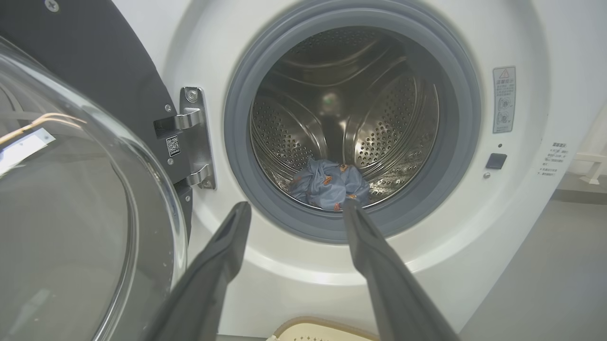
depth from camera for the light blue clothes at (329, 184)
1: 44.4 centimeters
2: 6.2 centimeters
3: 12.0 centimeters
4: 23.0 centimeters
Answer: 1
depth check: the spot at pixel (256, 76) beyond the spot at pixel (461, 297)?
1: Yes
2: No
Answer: 2
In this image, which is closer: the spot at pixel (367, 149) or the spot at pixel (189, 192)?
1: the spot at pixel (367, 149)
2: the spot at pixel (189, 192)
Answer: 2
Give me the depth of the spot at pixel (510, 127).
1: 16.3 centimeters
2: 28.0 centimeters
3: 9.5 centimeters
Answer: 2
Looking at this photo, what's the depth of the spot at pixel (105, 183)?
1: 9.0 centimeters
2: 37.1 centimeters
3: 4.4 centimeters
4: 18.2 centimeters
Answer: 4
